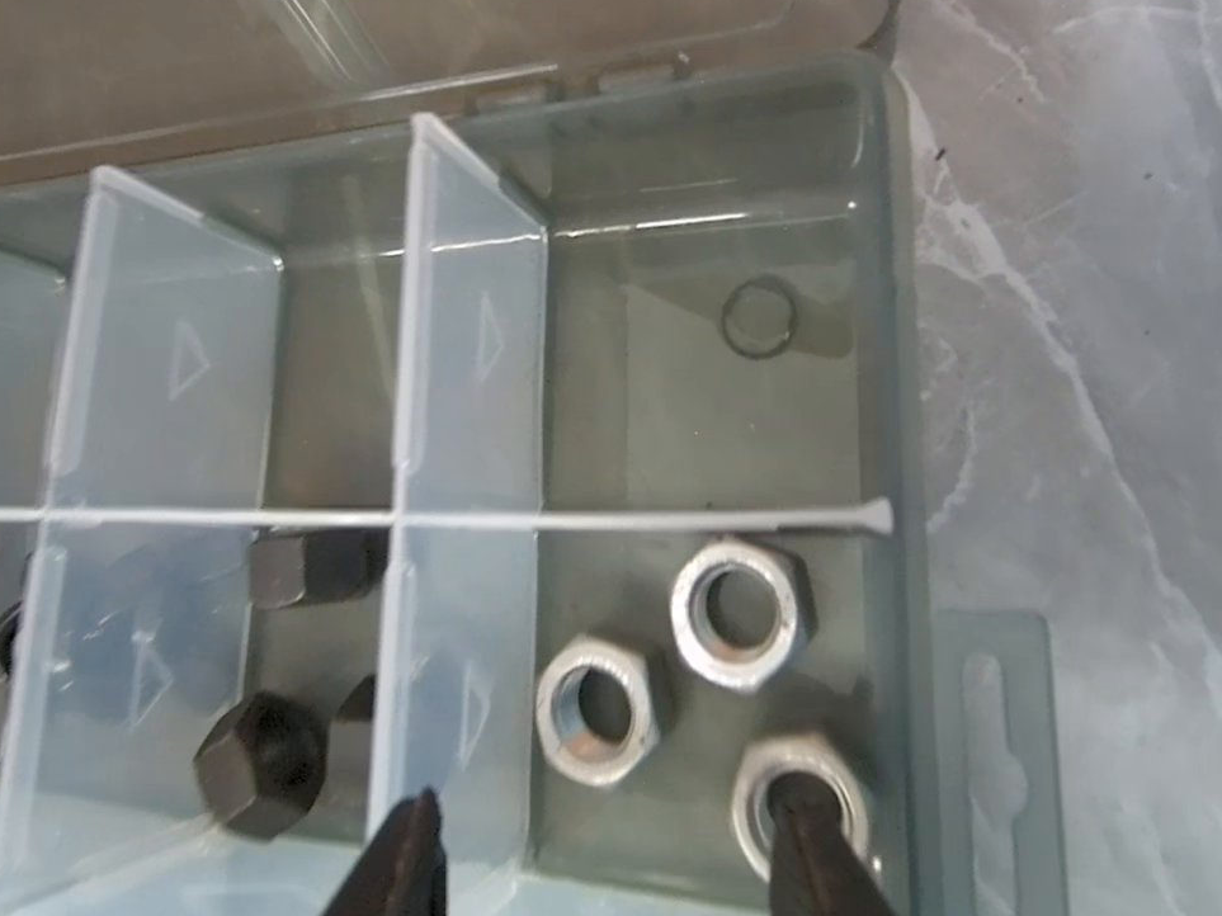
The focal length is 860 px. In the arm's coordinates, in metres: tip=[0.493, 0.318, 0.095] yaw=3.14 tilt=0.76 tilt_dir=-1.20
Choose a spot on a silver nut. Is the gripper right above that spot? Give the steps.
Silver nut: pixel (739, 666)
Going straight down, the gripper lands at: (727, 727)
Error right in the image ≈ 0.005 m
Error up in the image ≈ 0.012 m
Image right, in the arm's axes = (cos(yaw), sin(yaw)) = (cos(3.14), sin(3.14)) = (-1.000, 0.002)
Image up, in the arm's axes = (-sin(yaw), cos(yaw)) = (-0.002, -1.000)
Move = error right × image right + error up × image up = 0.005 × (-1.000, 0.002) + 0.012 × (-0.002, -1.000) = (-0.005, -0.012) m
Target = tip + move = (0.493, 0.318) + (-0.005, -0.012) = (0.488, 0.306) m
Distance to move = √((-0.005)² + (-0.012)²) = 0.013 m
Lined up (within 0.02 m)? 0.013 < 0.02, so yes
